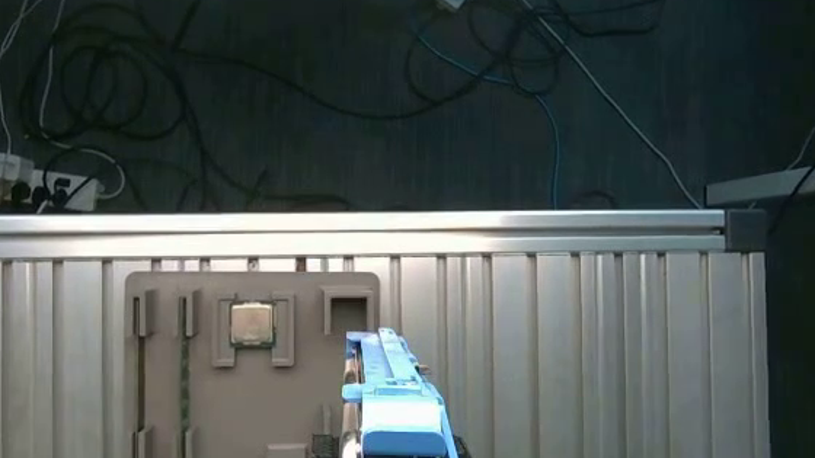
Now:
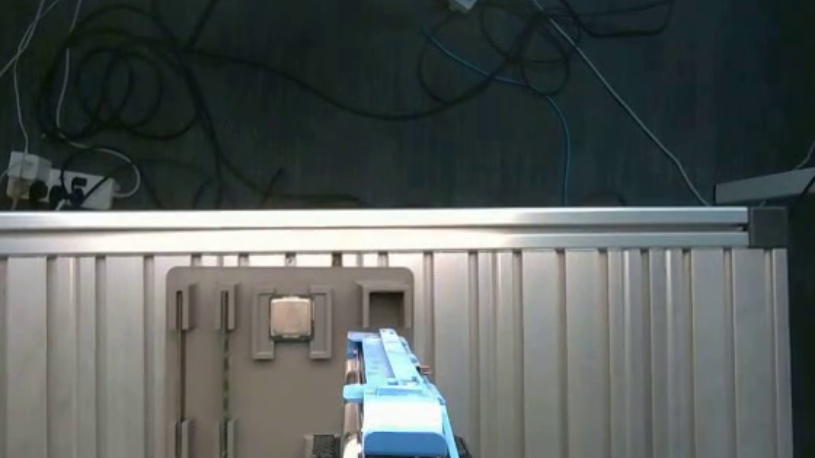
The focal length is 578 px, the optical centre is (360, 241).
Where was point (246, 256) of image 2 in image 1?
[208, 261]
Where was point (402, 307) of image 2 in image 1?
[365, 313]
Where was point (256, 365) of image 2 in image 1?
[217, 373]
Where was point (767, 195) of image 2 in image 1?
[757, 196]
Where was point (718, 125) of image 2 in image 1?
[708, 125]
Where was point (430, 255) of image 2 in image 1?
[397, 259]
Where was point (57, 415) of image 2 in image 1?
[13, 423]
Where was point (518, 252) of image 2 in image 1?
[488, 256]
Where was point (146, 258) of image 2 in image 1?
[104, 262]
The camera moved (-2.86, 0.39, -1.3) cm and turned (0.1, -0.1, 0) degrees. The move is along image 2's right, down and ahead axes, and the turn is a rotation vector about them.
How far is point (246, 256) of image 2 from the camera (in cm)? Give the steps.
Match in image 1: (208, 261)
Lens distortion: small
Corrected for the turn = (208, 261) rotated by (-0.1, 0.1, 0) degrees = (209, 262)
Disparity in x = 209 - 246 = -37 px
Pixels from centre = 209 - 360 = -151 px
Depth = (focal length * move right - pixels from centre * move ahead) / disparity = (578 * (-2.86) - (-151) * (-1.3)) / (-37) = (-1653.08 - 196.3) / (-37) = -1849.38 / (-37) = 50.0 cm
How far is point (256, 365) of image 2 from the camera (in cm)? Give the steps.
Match in image 1: (217, 373)
Lens distortion: small
Corrected for the turn = (217, 373) rotated by (-0.1, 0.1, 0) degrees = (218, 374)
Disparity in x = 218 - 256 = -38 px
Pixels from centre = 218 - 360 = -142 px
Depth = (focal length * move right - pixels from centre * move ahead) / disparity = (578 * (-2.86) - (-142) * (-1.3)) / (-38) = (-1653.08 - 184.6) / (-38) = -1837.68 / (-38) = 48.4 cm
